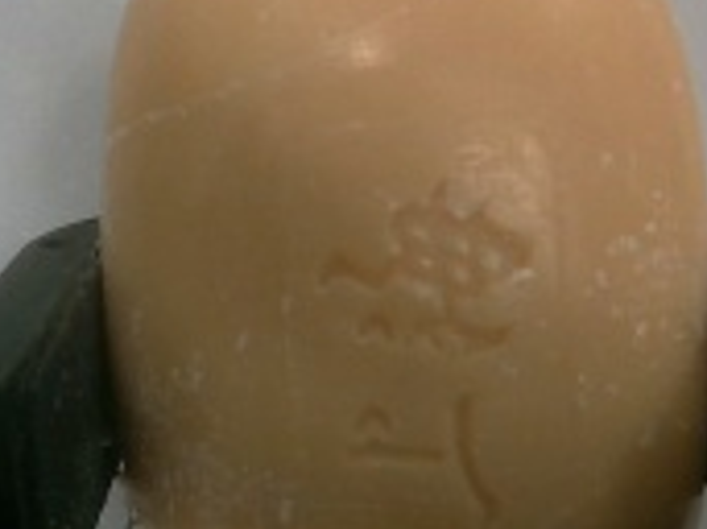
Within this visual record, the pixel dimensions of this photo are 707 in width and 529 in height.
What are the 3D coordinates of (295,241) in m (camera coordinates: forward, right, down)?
(0.068, -0.004, -0.002)

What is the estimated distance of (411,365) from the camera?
0.224ft

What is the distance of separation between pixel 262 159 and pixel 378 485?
0.087 feet

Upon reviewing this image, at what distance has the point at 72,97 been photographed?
0.095m

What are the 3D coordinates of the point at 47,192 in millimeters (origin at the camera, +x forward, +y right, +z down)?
(97, -34, -8)

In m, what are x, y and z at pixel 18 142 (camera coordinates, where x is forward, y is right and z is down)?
(0.096, -0.036, -0.013)

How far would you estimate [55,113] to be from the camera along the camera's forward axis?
0.312 ft

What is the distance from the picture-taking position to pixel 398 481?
70 millimetres

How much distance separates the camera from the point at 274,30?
2.65 inches

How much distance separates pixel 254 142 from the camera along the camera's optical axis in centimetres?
6.7

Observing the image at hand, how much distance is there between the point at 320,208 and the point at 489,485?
25 mm

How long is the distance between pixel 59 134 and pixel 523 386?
0.057 metres

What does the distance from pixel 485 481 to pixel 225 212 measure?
2.9cm

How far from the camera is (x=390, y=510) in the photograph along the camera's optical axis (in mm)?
70

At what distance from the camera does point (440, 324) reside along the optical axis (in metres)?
0.068

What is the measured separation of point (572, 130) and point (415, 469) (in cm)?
2.9

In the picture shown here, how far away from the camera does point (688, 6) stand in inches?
3.73

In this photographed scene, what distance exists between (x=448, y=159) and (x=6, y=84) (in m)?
0.054
